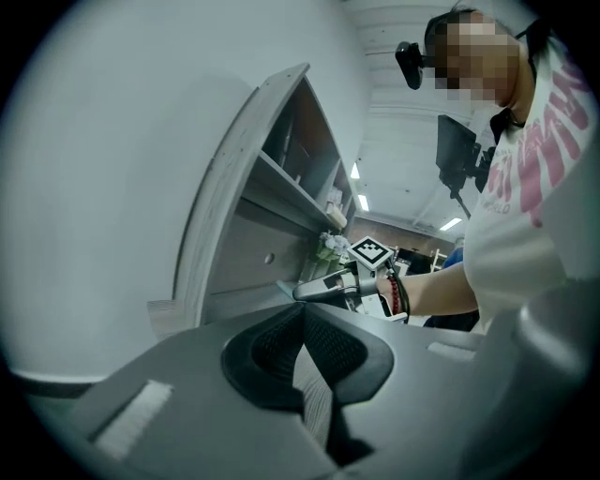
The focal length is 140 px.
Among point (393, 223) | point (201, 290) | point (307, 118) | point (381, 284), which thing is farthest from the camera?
point (393, 223)

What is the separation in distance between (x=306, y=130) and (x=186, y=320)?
559 mm

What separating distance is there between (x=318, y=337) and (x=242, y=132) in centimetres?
31.4

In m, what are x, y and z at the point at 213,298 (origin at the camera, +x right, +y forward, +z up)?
(-0.235, 0.321, -0.170)

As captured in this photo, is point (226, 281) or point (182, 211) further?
point (226, 281)

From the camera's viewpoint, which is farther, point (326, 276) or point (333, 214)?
point (333, 214)

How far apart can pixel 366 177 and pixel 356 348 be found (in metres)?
3.857

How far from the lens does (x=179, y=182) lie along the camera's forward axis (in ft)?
0.714

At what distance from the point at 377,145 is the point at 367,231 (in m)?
3.571

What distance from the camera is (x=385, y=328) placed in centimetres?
6.3

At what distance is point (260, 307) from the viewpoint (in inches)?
15.00

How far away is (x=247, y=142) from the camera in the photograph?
7.53 inches

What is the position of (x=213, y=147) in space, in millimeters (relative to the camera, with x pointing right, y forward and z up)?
(-189, 245, 186)

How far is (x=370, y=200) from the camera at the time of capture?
14.145 ft

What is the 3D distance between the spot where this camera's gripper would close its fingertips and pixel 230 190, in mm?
175

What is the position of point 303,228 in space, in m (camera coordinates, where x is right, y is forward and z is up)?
(0.007, 0.667, 0.030)

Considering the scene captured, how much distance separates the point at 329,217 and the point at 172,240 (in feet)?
1.568

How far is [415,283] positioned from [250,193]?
41.2 cm

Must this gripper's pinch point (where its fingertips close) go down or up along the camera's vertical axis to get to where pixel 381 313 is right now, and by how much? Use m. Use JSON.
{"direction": "down", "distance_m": 0.067}

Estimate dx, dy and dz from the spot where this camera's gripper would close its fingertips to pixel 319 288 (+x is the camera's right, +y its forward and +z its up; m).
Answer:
(0.021, 0.117, -0.036)

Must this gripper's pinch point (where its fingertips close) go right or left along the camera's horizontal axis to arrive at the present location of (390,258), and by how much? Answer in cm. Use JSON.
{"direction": "right", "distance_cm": 15.4}

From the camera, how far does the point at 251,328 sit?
68mm

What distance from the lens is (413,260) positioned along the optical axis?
152.30 inches

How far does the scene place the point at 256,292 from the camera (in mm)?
455

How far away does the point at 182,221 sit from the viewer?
9.29 inches

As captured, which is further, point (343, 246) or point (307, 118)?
point (343, 246)

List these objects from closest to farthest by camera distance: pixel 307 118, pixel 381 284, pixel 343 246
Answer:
pixel 381 284 → pixel 307 118 → pixel 343 246
